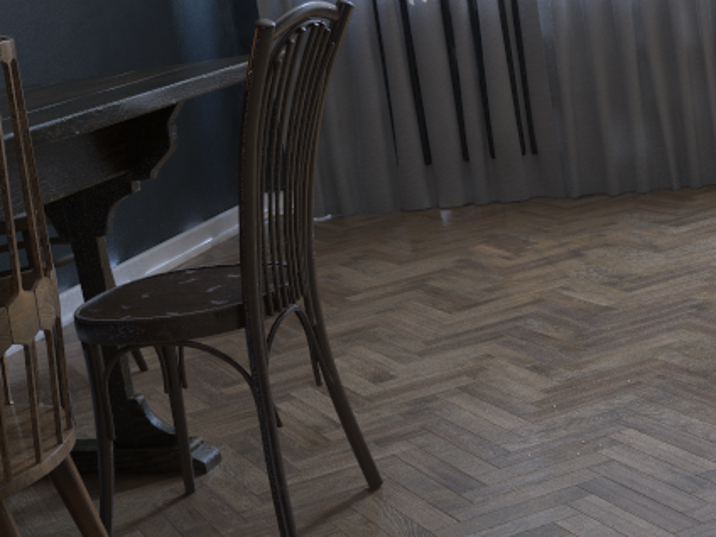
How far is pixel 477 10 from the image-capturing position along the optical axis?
4.75 m

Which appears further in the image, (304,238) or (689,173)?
(689,173)

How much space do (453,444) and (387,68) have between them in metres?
2.41

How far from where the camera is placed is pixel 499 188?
16.0 feet

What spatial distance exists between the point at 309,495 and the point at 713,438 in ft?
2.22

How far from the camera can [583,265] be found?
12.6 feet

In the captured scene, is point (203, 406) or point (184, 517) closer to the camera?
point (184, 517)

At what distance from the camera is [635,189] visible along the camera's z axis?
4.69 m

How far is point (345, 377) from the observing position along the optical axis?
10.5 ft

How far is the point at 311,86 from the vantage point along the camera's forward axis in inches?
89.0

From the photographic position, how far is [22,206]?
234 cm

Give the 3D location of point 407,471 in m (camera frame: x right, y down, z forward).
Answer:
(0.08, 0.35, 2.57)

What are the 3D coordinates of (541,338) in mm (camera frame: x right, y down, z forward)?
(395, 150, 3243)

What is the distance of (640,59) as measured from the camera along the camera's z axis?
4582 mm

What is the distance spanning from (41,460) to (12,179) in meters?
0.73

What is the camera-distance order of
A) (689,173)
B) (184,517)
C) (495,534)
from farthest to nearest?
(689,173) > (184,517) > (495,534)

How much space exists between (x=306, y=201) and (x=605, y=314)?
1.20m

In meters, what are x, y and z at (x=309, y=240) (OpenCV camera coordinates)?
(-0.08, -0.04, 2.38)

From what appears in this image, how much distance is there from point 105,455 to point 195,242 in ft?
8.31

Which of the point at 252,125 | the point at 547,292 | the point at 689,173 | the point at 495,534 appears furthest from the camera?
the point at 689,173

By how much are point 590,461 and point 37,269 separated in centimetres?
112

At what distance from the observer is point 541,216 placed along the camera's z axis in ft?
14.9

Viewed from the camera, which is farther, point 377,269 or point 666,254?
point 377,269
